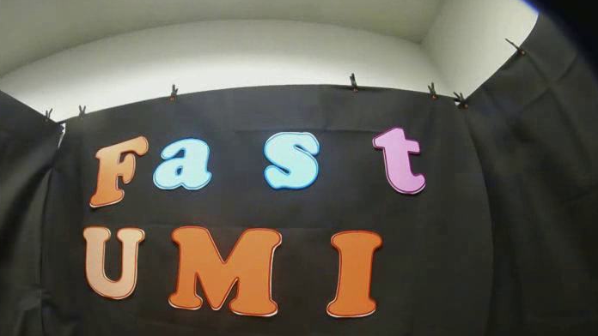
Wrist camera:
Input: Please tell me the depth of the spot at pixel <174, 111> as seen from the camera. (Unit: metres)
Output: 1.070 m.
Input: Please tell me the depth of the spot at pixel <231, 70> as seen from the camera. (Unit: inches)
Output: 51.3 in.
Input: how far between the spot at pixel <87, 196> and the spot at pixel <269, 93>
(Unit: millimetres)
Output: 872 mm.
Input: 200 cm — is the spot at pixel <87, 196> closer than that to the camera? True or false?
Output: True.
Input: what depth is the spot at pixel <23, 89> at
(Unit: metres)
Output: 1.432 m.
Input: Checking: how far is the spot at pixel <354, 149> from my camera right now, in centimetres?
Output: 96.1 cm.
